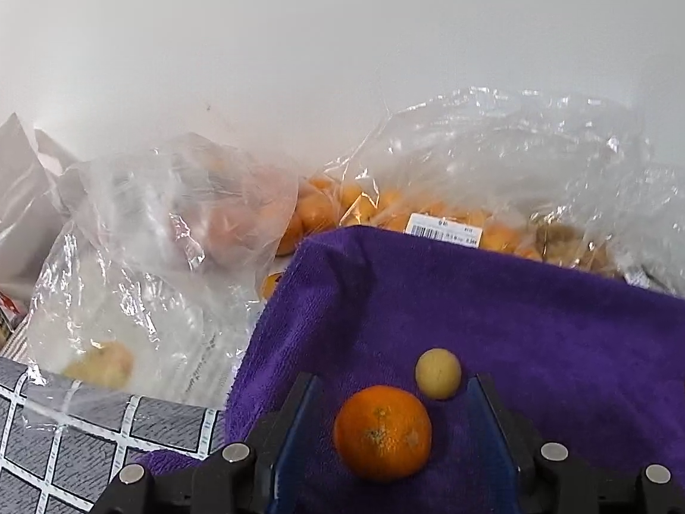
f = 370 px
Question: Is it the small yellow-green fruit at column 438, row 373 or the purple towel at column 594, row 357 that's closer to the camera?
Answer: The small yellow-green fruit is nearer the lens.

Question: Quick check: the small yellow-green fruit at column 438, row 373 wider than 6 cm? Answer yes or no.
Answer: no

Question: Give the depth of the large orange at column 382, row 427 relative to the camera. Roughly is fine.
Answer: It's about 13 cm away.

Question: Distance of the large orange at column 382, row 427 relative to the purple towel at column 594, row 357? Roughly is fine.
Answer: I get 16 cm.

